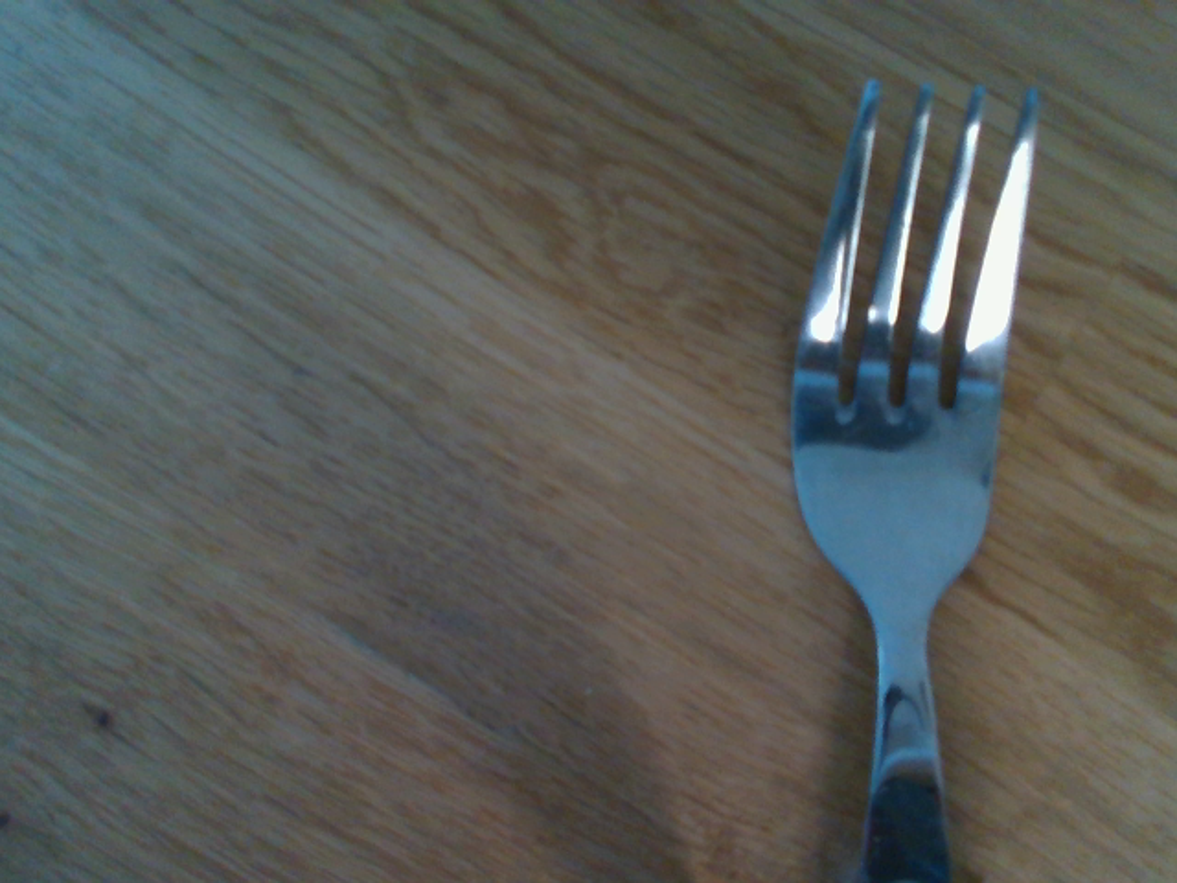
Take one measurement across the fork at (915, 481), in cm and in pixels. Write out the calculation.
Real size ≈ 2.5 cm
Endpoints: (796, 468), (989, 490)
Apparent size = √((989 - 796)² + (490 - 468)²) = 194 px
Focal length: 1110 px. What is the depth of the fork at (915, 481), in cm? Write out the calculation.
Distance from the camera = focal length × real size / apparent size = 1110 × 2.5 / 194 = 14.3 cm
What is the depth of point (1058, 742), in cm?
14.8
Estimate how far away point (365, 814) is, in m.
0.145
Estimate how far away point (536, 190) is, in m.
0.153
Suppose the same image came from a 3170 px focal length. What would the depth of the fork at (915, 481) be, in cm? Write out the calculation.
Distance from the camera = focal length × real size / apparent size = 3170 × 2.5 / 194 = 40.9 cm
